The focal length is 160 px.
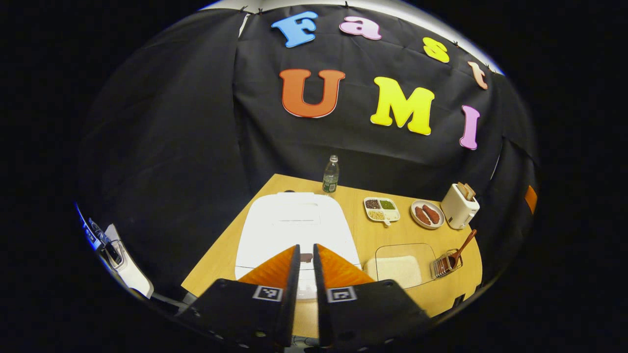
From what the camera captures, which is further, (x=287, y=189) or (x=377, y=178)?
(x=377, y=178)

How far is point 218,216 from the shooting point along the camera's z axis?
0.740m

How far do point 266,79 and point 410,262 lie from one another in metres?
1.010

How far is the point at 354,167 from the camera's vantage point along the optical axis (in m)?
0.749

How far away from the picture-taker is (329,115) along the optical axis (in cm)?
65.6

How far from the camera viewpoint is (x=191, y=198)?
572 mm

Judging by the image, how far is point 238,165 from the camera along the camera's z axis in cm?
80.3

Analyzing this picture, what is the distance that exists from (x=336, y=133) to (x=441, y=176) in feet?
2.148

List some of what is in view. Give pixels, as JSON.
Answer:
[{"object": "small button", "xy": [306, 257]}, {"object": "white rice cooker", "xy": [294, 225]}]

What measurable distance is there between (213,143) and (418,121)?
3.220 ft

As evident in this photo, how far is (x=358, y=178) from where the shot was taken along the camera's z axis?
0.775 m

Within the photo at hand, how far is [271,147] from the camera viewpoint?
773 mm

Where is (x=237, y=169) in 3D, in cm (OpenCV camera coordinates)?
(-42.1, -5.5, 80.3)

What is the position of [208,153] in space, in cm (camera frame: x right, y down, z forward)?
(-49.2, -13.3, 61.4)

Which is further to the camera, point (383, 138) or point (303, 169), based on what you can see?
point (303, 169)

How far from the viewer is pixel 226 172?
0.741 metres

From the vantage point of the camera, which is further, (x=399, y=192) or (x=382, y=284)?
(x=399, y=192)

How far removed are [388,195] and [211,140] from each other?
88.5cm
